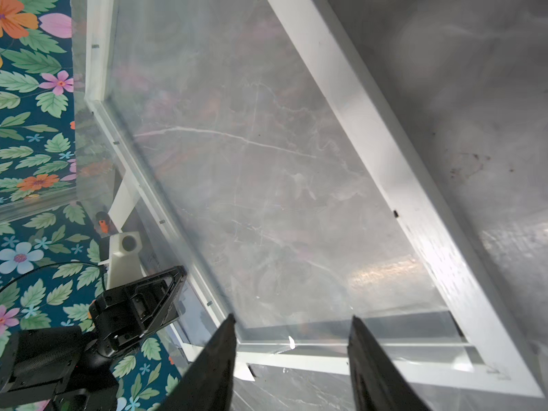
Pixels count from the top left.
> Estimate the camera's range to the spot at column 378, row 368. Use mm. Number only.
66
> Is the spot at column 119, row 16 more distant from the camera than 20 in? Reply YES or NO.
NO.
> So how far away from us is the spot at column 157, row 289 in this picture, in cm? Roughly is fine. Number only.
32
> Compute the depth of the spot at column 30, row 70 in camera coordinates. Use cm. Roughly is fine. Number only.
44
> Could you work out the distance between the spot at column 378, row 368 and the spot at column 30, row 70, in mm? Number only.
657
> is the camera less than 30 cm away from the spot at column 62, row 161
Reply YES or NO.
NO.
